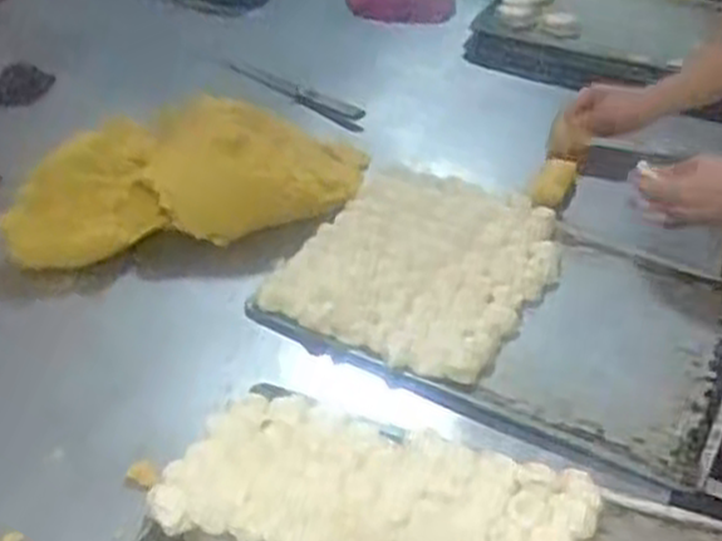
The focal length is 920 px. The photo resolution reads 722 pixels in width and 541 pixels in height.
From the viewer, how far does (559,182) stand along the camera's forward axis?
1082 mm

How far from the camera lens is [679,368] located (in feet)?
2.842

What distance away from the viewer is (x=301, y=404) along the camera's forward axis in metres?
0.790

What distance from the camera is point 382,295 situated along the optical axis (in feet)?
3.010

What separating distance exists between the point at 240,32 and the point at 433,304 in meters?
0.895

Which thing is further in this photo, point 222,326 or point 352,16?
point 352,16

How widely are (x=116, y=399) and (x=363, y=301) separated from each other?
0.247m

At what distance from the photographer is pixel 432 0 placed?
1582 mm

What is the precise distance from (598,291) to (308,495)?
16.00 inches

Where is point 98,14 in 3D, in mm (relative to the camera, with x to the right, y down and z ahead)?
(-464, -453, 1658)

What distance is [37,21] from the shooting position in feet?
5.536

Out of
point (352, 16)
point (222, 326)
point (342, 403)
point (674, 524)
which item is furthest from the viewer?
point (352, 16)

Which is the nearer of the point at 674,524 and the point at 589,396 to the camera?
the point at 674,524

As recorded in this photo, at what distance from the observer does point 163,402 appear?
2.696 feet

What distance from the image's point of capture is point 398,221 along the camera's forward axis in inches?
40.10

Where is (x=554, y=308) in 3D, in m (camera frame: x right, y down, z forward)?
(0.195, 0.038, 0.928)

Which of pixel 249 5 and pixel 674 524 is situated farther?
pixel 249 5

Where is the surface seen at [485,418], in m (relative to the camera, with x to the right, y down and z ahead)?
(0.109, 0.130, 0.806)

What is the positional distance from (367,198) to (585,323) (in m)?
0.285

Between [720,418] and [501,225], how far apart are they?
1.030 ft

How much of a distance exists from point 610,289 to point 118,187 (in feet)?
1.711

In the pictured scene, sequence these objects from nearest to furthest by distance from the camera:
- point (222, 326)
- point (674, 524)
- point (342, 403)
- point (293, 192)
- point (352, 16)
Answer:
point (674, 524) < point (342, 403) < point (222, 326) < point (293, 192) < point (352, 16)

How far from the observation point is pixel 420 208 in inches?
40.83
